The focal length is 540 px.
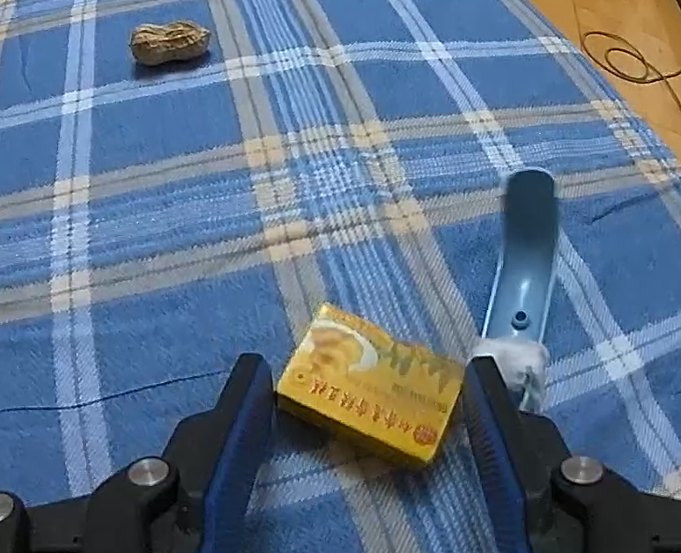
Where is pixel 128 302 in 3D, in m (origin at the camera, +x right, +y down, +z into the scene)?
(-0.060, 0.008, 0.145)

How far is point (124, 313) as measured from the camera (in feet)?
0.47

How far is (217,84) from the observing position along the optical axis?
0.20 metres

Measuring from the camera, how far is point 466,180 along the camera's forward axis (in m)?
0.18

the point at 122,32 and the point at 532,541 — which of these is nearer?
the point at 532,541

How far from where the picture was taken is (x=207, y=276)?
0.500ft

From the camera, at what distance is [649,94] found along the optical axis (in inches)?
46.48

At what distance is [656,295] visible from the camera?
164 millimetres

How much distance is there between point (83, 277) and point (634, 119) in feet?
0.76

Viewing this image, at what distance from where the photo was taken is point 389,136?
189 millimetres

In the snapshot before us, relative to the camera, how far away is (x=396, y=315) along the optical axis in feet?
0.50

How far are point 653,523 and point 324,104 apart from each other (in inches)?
6.69

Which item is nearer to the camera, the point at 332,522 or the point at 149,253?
the point at 332,522

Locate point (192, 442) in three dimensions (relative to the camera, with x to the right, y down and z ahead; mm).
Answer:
(-26, 29, 90)

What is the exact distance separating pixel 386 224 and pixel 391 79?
7.4 centimetres

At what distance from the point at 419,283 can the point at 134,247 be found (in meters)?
0.09

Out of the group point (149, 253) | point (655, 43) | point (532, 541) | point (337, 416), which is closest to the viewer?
point (532, 541)

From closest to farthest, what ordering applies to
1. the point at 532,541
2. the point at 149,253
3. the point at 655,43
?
the point at 532,541 → the point at 149,253 → the point at 655,43

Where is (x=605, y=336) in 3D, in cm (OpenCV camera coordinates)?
(8.2, 2.0, 15.4)

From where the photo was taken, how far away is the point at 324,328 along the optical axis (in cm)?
13.0

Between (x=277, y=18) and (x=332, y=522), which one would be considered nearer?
(x=332, y=522)

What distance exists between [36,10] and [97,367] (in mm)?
193

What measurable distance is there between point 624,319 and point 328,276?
96mm
